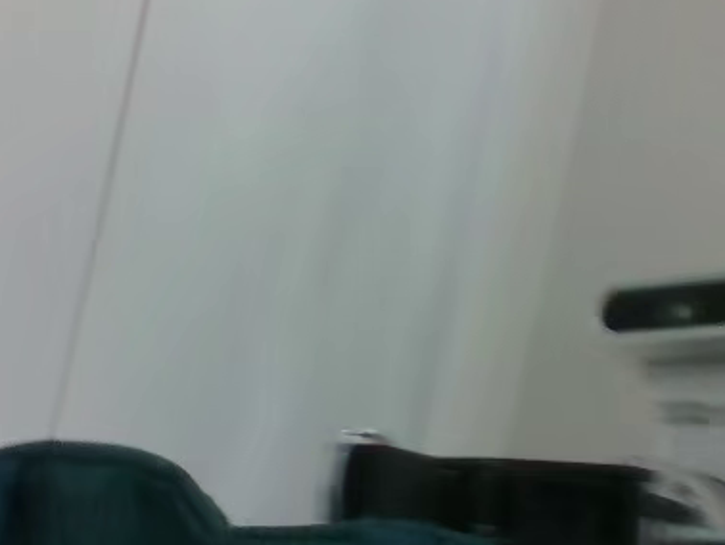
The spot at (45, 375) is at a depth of 26 in.
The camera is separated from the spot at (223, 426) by 35 in.
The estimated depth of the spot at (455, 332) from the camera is 54 in.
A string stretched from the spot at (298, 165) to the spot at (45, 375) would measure 12 in.
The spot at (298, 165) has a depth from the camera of 36 in.
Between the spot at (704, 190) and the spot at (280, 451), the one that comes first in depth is the spot at (280, 451).
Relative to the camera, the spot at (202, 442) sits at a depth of 34 in.
